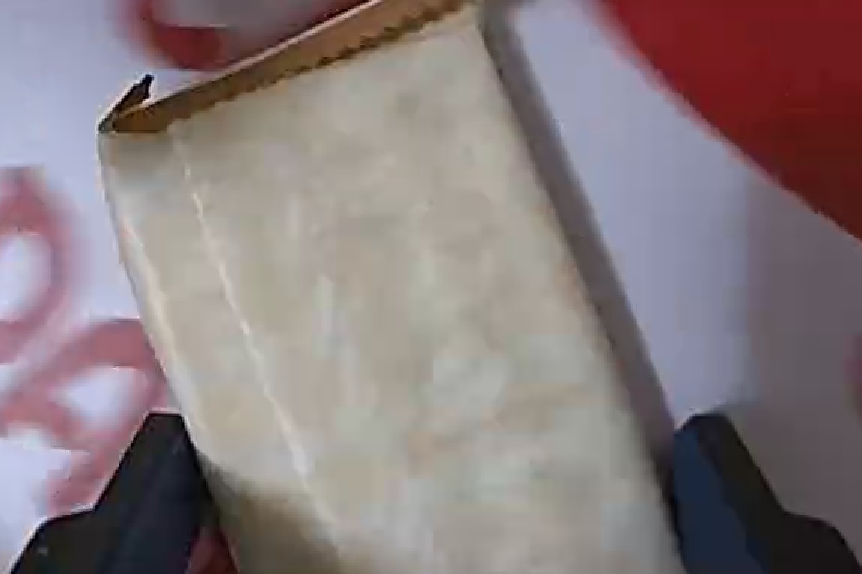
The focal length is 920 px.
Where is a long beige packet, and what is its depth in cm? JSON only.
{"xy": [416, 404], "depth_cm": 11.1}
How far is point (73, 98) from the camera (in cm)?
13.1
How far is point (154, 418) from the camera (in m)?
0.11
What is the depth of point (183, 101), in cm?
11.4
